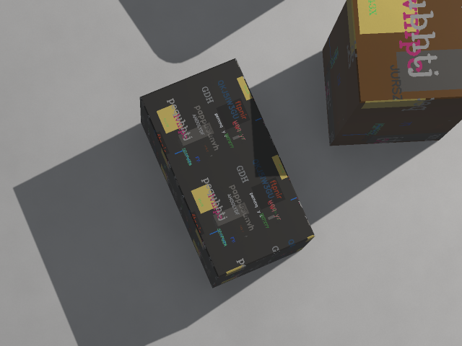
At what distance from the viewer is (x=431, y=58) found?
769 millimetres

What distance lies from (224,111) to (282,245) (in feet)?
0.299

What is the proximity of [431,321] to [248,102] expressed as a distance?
7.83 inches

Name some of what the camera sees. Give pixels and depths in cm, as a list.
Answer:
- box [224, 172]: 80.6 cm

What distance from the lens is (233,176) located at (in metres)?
0.806

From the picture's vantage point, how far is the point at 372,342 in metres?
0.871

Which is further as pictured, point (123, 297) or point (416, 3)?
point (123, 297)

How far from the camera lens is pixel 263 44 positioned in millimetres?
902

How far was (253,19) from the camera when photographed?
905 millimetres

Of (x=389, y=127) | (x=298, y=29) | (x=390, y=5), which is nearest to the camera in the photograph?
(x=390, y=5)

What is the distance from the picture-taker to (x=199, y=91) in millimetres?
814

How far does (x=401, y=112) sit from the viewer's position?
796 millimetres

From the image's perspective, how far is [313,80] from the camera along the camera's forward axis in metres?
0.900

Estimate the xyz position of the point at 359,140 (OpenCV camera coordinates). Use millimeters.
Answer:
(86, -22, 880)

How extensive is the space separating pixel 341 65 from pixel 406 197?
120mm

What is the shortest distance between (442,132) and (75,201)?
250mm

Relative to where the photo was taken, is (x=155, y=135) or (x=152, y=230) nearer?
(x=155, y=135)

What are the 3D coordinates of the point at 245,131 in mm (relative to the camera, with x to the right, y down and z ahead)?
(9, -26, 812)
